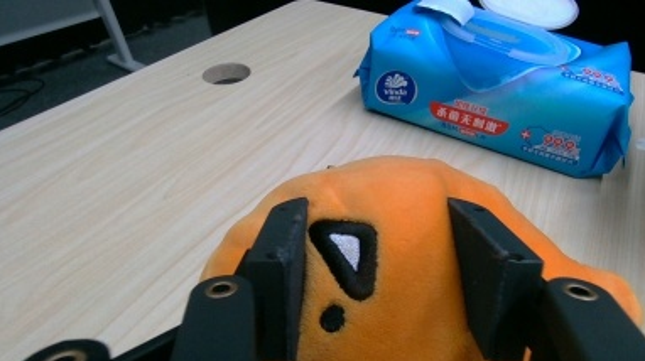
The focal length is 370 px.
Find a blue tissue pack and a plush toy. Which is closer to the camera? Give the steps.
Blue tissue pack: at (514, 88), depth ≈ 25.5 cm
Plush toy: at (387, 351), depth ≈ 8.7 cm
Depths: 8.7 < 25.5
Closer to the camera: plush toy
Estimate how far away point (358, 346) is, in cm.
8.6
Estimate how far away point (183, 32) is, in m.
2.21
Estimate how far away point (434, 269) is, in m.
0.09
